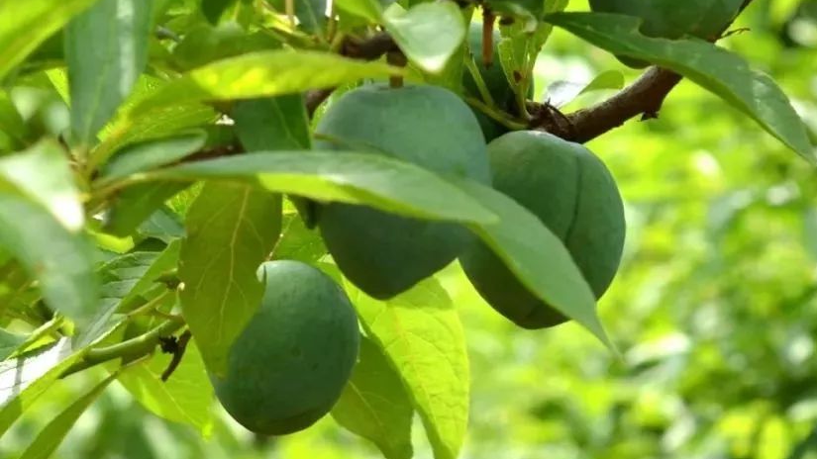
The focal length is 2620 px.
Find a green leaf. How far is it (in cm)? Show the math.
Pixel: (343, 183)
Edges: (150, 173), (493, 215)
Apparent span = √((493 - 150)² + (215 - 173)²) = 346 px
Physical span ≈ 7.1 cm
Distance from the camera = focal length · physical span / apparent span = 2620 · 7.1 / 346 = 53.8 cm
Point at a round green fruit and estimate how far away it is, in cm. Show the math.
Pixel: (420, 144)
Edges: (379, 298), (418, 84)
Apparent span = √((418 - 379)² + (298 - 84)²) = 218 px
Physical span ≈ 4.9 cm
Distance from the camera = focal length · physical span / apparent span = 2620 · 4.9 / 218 = 58.9 cm
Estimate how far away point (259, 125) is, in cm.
58.2
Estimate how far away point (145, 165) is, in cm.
56.1
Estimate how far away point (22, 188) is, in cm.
49.6
